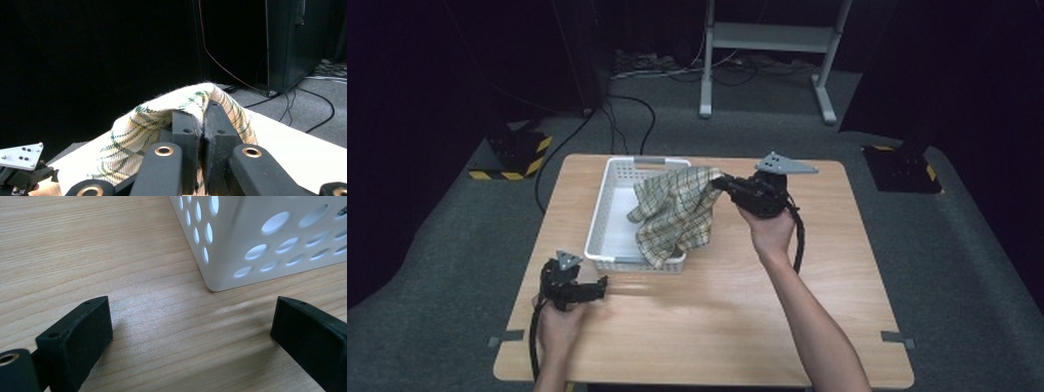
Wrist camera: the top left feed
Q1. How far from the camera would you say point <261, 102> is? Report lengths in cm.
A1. 156.6 centimeters

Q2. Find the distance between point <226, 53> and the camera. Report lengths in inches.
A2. 58.7 inches

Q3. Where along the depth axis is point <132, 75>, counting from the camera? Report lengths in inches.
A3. 49.9 inches

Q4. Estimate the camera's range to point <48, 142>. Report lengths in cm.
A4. 108.6 centimeters

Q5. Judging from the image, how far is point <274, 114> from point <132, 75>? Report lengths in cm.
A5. 92.8 centimeters

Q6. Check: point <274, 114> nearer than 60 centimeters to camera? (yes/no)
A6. No

